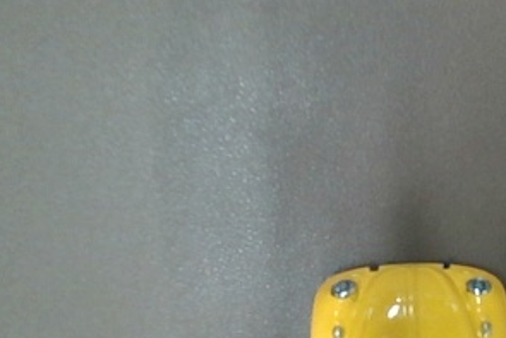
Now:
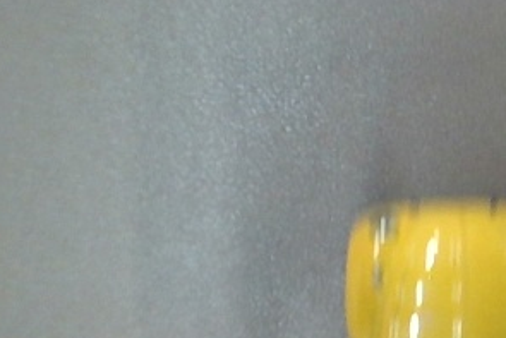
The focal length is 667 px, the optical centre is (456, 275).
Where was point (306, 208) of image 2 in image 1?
out of view
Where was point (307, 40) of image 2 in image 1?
out of view
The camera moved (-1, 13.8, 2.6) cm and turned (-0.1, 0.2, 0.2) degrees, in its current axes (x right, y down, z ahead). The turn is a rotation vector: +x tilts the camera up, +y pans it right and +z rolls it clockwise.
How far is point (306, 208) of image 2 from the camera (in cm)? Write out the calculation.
Match in image 1: out of view, so can't triangulate
Estimated depth ≈ 15.1 cm
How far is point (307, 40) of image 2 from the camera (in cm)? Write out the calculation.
Match in image 1: out of view, so can't triangulate
Estimated depth ≈ 14.8 cm
